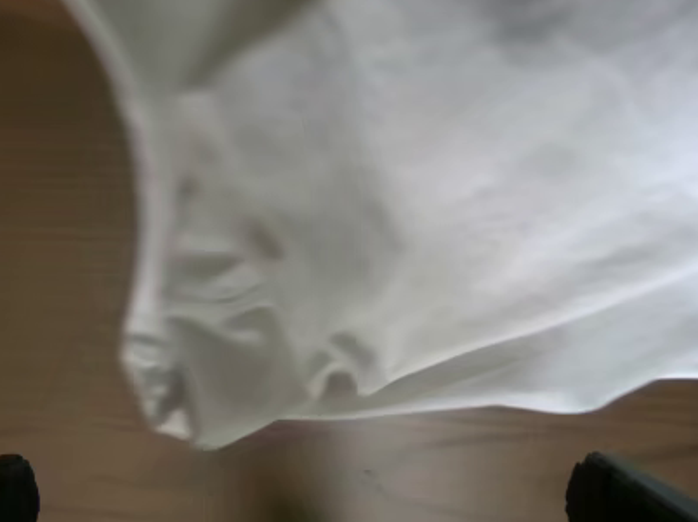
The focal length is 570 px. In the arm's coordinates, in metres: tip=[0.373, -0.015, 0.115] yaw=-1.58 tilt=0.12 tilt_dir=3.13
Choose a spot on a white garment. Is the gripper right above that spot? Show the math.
White garment: at (495, 170)
Going straight down, the gripper lands at: (303, 181)
Gap right in the picture ≈ 0.068 m
Gap up in the picture ≈ 0.006 m
Picture right, in the arm's axes = (cos(yaw), sin(yaw)) = (cos(-1.58), sin(-1.58)) = (-0.009, -1.000)
Picture up, in the arm's axes = (-sin(yaw), cos(yaw)) = (1.000, -0.009)
Move = gap right × picture right + gap up × picture up = 0.068 × (-0.009, -1.000) + 0.006 × (1.000, -0.009) = (0.005, -0.068) m
Goal = tip + move = (0.373, -0.015) + (0.005, -0.068) = (0.378, -0.083) m
Length of the move = √(0.005² + (-0.068)²) = 0.068 m
Lined up (within 0.02 m)? 0.068 ≥ 0.02, so no
